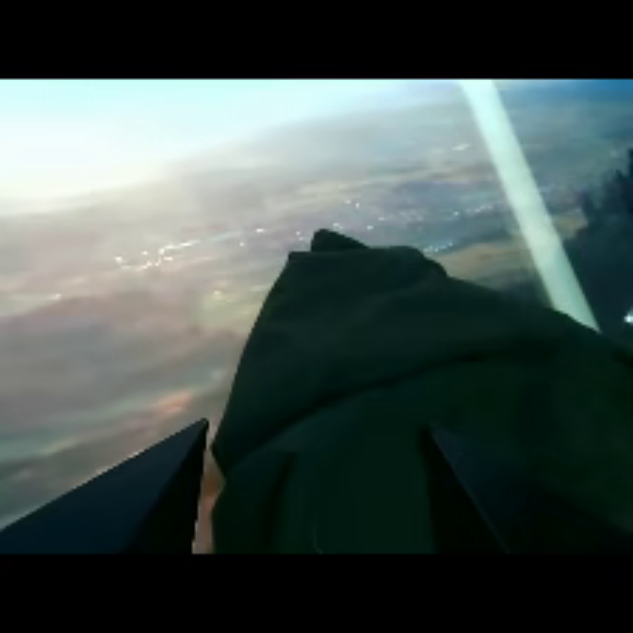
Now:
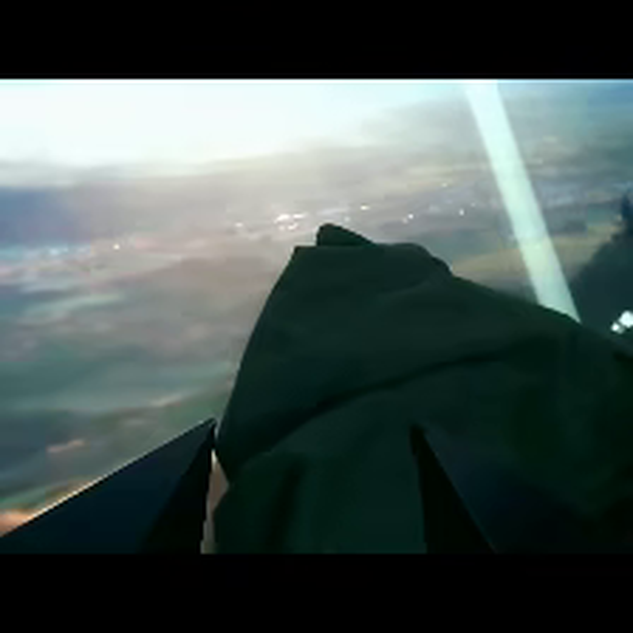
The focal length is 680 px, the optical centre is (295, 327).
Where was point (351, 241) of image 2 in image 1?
[346, 246]
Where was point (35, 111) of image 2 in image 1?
[29, 136]
